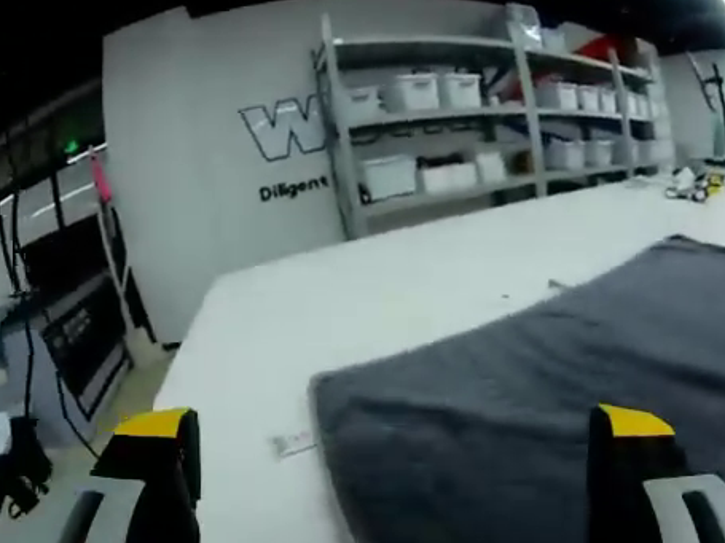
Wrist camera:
the grey shelving rack located at (494, 123) or the dark grey towel located at (542, 394) nearer to camera
Answer: the dark grey towel
depth of the surface at (306, 78)
Report lengths in m.
Answer: 2.34 m
From where this photo was taken, how far away is the small white label located at (292, 443)? Report lengths in m.
Answer: 0.26 m
Compute the norm of the vector from the small white label located at (292, 443) to the grey shelving rack located at (494, 123). Report lengths in m.
Answer: 3.29 m
